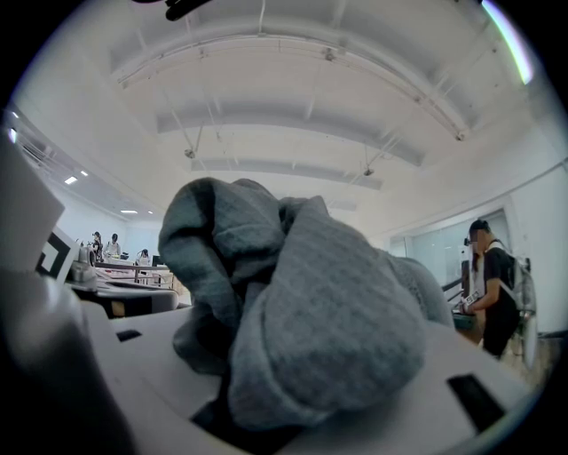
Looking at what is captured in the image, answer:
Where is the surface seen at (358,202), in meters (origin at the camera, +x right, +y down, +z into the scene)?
(2.785, -1.015, 4.682)

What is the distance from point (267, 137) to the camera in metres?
2.369

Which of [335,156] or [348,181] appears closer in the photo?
[335,156]

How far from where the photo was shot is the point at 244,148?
2.671 metres

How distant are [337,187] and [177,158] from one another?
4376 millimetres

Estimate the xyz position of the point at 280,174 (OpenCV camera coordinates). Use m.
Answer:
(-0.153, -1.464, 3.467)

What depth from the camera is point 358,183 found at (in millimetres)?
3493

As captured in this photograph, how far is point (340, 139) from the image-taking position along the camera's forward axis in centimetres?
203.6

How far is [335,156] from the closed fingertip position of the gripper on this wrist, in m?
3.375

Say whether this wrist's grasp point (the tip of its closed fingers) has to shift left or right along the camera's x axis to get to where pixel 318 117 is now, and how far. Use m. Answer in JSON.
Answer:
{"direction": "right", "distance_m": 0.556}

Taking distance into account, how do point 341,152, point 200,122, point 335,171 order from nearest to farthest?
1. point 200,122
2. point 341,152
3. point 335,171

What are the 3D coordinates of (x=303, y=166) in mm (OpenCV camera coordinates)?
(469, -1598, 3244)

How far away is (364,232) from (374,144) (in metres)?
3.127

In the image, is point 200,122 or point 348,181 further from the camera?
point 348,181

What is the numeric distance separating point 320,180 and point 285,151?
4.570ft

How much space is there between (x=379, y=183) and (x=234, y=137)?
412.9 cm

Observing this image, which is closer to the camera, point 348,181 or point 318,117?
point 318,117

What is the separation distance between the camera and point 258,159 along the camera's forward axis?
3030 millimetres

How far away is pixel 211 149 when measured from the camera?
258.7cm

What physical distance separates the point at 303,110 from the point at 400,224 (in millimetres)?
3560

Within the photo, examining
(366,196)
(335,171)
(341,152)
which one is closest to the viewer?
(341,152)

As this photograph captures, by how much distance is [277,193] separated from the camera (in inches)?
178.49

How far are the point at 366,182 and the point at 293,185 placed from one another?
7.307 feet

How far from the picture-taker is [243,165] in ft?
10.262

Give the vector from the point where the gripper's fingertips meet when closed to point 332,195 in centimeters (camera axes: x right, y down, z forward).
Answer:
(158.5, -119.6, 422.1)

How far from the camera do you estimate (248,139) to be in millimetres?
2397
